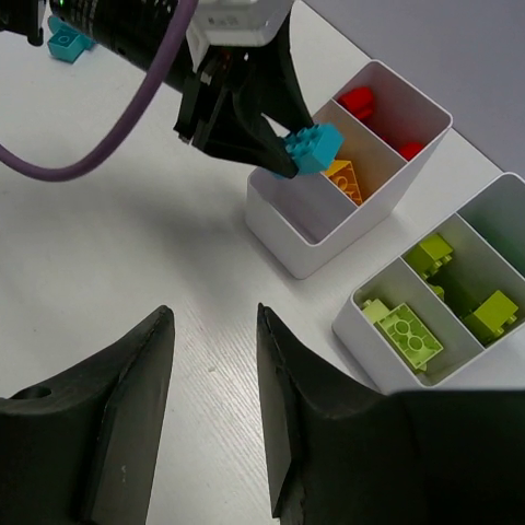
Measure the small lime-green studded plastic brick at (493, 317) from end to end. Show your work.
Actual span ≈ 3.7 cm
Edge pixels: (475, 334), (511, 301)
Span in pixels = √((511 - 475)² + (334 - 301)²) = 49 px
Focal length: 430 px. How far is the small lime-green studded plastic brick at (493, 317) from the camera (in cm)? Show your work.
Depth = focal length · actual span / span in pixels = 430 · 3.7 / 49 = 32.5 cm
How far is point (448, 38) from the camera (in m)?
0.482
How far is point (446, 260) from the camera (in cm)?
35.0
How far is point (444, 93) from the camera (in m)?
0.520
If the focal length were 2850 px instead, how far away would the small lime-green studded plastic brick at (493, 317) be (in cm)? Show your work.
Depth = focal length · actual span / span in pixels = 2850 · 3.7 / 49 = 215.2 cm
